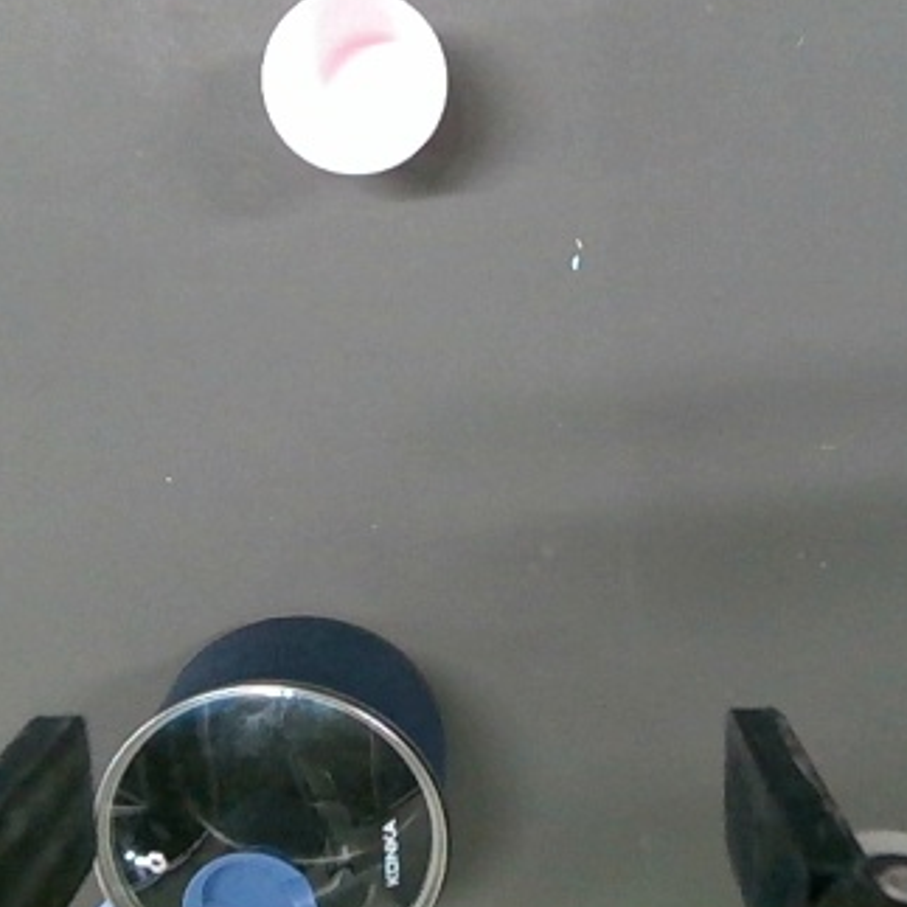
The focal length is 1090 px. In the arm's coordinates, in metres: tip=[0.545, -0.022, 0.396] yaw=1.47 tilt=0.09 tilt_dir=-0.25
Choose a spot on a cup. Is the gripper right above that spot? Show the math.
Cup: pixel (355, 77)
Going straight down, the gripper lands at: (471, 353)
Gap right in the picture ≈ -0.051 m
Gap up in the picture ≈ 0.137 m
Picture right, in the arm's axes = (cos(yaw), sin(yaw)) = (cos(1.47), sin(1.47)) = (0.101, 0.995)
Picture up, in the arm's axes = (-sin(yaw), cos(yaw)) = (-0.995, 0.101)
Move = gap right * picture right + gap up * picture up = -0.051 * (0.101, 0.995) + 0.137 * (-0.995, 0.101) = (-0.141, -0.037) m
New position = tip + move = (0.545, -0.022) + (-0.141, -0.037) = (0.404, -0.059) m
Length of the move = sqrt((-0.141)^2 + (-0.037)^2) = 0.146 m
Lined up (within 0.02 m)? 0.146 >= 0.02, so no
